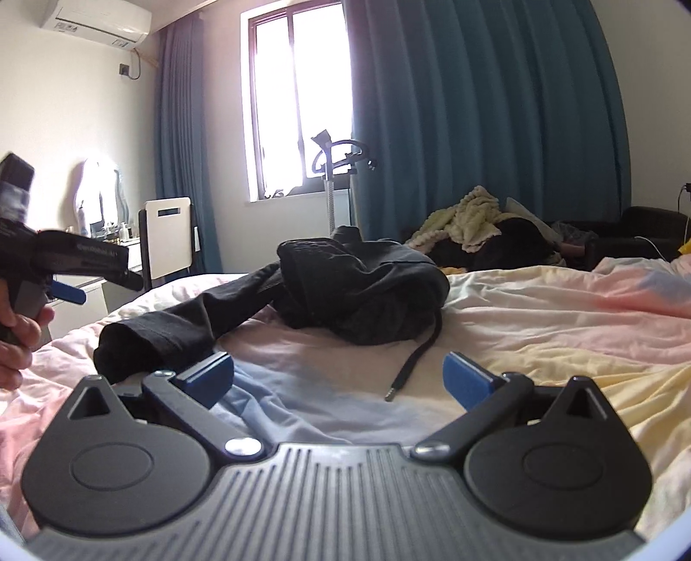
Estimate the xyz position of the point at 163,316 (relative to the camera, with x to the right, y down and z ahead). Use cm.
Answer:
(-25.1, 5.3, 41.3)

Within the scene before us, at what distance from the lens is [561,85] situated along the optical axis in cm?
123.7

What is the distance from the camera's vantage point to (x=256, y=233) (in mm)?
1988

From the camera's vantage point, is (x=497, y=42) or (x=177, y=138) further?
(x=177, y=138)

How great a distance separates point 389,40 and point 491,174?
934 millimetres

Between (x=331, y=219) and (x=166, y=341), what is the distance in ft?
3.783

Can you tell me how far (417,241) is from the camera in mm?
1367

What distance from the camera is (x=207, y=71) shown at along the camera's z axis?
177.3 centimetres

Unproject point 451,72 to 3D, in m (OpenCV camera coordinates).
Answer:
(0.603, -1.104, 1.393)

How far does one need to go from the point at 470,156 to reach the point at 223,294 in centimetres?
149.0

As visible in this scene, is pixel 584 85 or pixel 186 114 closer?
pixel 584 85

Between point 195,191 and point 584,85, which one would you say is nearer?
point 584,85

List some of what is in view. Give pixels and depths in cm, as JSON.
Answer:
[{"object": "drawstring", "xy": [412, 361], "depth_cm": 35.8}]

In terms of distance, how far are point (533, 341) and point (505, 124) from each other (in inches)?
58.16

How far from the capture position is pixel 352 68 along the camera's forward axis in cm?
149.7

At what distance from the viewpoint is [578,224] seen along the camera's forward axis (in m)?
1.369

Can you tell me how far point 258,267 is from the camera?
2024mm

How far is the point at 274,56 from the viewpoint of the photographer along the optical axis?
1.749m
